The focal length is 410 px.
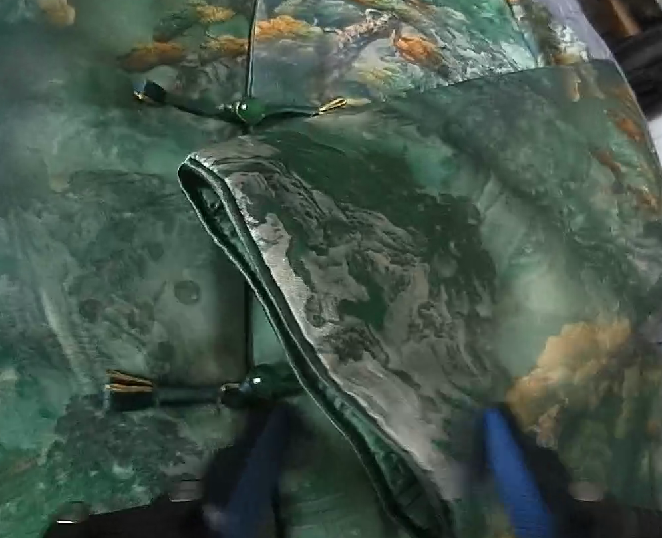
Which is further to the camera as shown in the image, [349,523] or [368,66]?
[368,66]

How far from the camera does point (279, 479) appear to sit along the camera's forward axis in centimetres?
10.3

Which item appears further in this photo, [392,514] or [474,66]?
[474,66]

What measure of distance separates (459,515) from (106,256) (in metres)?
0.121

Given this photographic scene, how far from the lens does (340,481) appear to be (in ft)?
0.354

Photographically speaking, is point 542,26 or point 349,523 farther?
point 542,26

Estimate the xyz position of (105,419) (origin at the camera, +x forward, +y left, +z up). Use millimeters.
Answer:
(89, 60, -37)

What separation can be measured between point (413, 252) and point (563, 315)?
2.69 inches

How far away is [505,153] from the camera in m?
0.175

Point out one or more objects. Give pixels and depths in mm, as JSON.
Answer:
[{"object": "folded-over sleeve", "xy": [388, 291], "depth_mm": 113}]

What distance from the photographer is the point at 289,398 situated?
0.367 ft

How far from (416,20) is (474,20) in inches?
2.42

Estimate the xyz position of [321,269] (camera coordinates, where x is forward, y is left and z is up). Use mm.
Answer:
(105, 3, 0)

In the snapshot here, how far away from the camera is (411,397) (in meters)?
0.103

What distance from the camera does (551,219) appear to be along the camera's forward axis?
0.161m

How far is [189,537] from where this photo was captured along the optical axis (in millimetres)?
62

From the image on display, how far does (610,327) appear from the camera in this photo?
0.470 ft

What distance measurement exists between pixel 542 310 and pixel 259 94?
0.136 m
